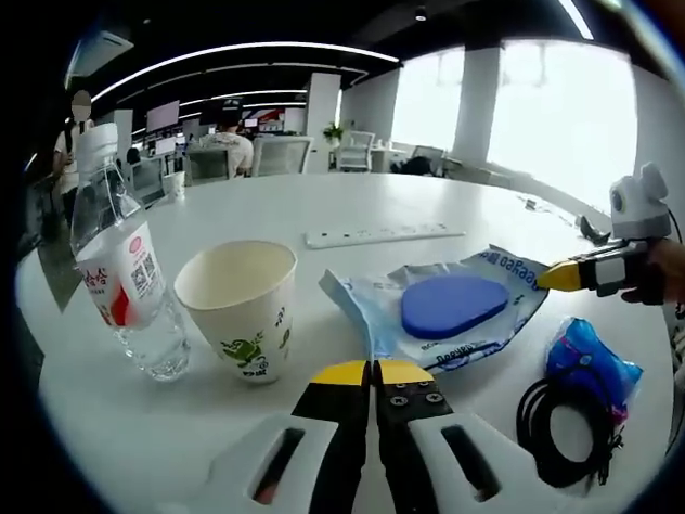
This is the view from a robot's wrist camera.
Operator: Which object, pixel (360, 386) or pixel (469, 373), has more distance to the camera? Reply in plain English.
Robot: I think pixel (469, 373).
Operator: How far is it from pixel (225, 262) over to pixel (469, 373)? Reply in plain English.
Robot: roughly 19.8 centimetres
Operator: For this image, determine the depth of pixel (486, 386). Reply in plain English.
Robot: The depth is 13.1 centimetres.
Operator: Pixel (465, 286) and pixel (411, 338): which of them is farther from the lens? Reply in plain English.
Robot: It's pixel (465, 286).
